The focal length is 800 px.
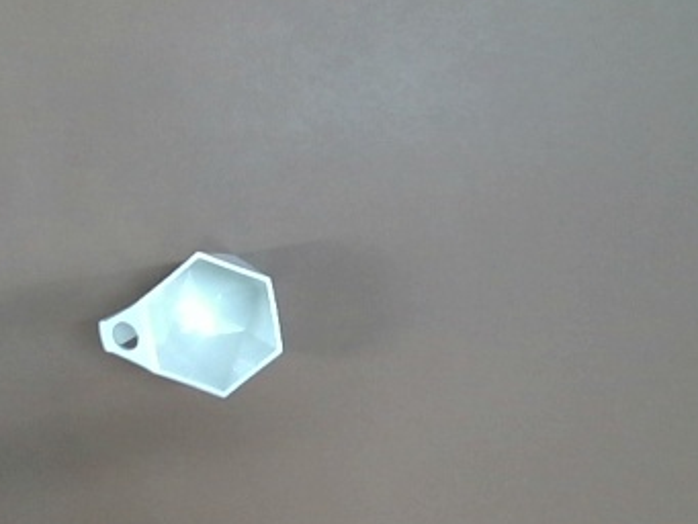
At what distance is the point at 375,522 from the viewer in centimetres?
58.4

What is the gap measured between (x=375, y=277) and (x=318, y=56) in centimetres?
15.4

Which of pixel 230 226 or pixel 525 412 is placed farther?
pixel 525 412

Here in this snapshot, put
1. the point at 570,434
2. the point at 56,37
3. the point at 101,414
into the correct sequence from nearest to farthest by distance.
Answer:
the point at 56,37 → the point at 101,414 → the point at 570,434

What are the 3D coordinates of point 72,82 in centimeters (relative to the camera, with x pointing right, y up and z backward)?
(-18.5, 11.9, -52.1)

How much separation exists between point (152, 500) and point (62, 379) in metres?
0.112

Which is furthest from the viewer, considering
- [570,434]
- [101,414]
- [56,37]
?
[570,434]

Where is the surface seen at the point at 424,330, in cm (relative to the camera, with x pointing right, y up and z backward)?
(5.2, -4.9, -56.9)

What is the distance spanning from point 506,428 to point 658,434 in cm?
11.3

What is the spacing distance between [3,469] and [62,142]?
241 millimetres

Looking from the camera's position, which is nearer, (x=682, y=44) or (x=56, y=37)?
(x=56, y=37)

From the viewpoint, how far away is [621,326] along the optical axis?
0.584 meters

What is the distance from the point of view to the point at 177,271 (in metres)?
0.500

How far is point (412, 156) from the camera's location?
0.553 meters

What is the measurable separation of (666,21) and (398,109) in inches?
7.32

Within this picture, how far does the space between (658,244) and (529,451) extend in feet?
0.565

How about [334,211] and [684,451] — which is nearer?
[334,211]

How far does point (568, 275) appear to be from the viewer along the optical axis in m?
0.575

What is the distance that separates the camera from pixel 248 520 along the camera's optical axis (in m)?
0.573

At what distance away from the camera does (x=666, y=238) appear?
1.899 ft

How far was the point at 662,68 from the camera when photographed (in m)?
0.563

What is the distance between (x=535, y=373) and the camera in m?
0.582

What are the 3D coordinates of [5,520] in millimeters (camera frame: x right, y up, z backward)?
(-255, -192, -553)
